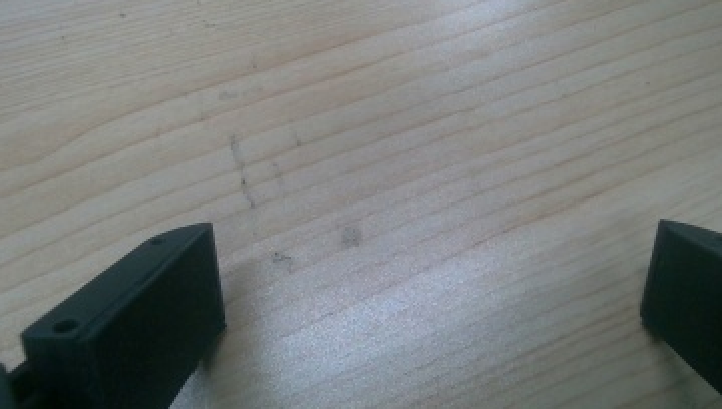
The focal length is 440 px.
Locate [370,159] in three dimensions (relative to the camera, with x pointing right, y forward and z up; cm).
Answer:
(0.3, 12.2, 1.3)

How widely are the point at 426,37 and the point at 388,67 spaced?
1.8 centimetres

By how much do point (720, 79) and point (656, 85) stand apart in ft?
0.066

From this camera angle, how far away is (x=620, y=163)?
115 mm

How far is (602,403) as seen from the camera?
0.296 ft

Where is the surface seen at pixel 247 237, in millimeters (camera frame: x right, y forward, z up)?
(-29, 114, -9)

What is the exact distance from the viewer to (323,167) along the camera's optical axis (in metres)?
0.122

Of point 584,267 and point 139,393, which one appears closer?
point 139,393

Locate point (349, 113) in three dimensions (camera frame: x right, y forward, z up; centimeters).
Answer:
(-0.3, 12.9, 2.7)

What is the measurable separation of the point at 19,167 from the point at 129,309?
95mm

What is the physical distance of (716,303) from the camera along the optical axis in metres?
0.066

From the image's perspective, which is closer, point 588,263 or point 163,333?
point 163,333

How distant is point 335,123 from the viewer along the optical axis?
0.419ft

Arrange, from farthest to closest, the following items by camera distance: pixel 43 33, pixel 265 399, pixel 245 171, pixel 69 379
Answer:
pixel 43 33 → pixel 245 171 → pixel 265 399 → pixel 69 379

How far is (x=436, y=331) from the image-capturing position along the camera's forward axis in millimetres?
100

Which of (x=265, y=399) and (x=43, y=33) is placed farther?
(x=43, y=33)

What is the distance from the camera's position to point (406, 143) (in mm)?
123

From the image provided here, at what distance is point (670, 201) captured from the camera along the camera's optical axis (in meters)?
0.109

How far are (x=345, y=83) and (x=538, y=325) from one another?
3.44 inches

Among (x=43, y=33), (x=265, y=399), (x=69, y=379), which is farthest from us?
(x=43, y=33)

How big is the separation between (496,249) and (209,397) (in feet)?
0.247

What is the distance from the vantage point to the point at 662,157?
115 millimetres

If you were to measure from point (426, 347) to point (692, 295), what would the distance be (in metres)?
0.053
